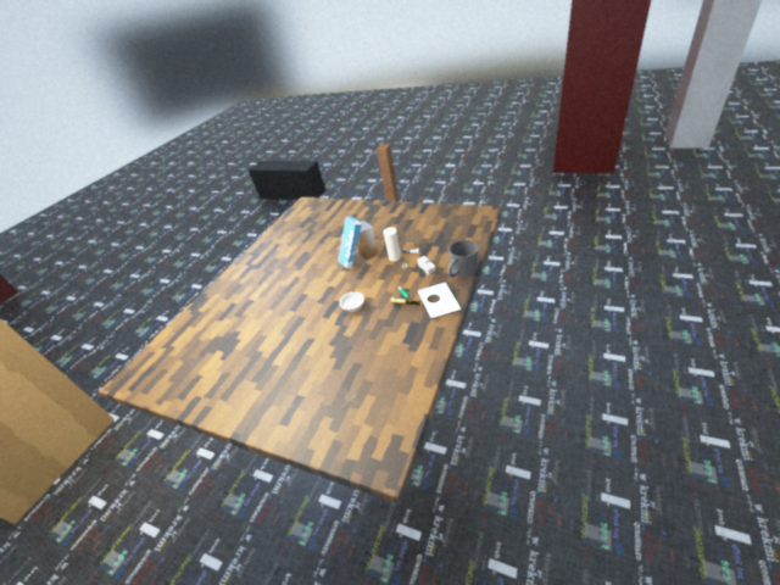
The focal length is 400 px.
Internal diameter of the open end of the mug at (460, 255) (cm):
6.8
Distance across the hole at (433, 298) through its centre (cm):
3.4
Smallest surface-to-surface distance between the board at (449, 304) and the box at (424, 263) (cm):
5.5
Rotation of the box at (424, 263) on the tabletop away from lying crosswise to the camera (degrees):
64
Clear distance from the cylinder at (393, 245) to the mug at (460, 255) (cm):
14.7
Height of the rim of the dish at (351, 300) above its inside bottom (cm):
1.4
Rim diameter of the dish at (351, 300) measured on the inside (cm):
5.6
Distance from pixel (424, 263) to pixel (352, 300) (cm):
20.7
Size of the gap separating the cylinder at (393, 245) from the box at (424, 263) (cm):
6.3
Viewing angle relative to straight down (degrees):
50
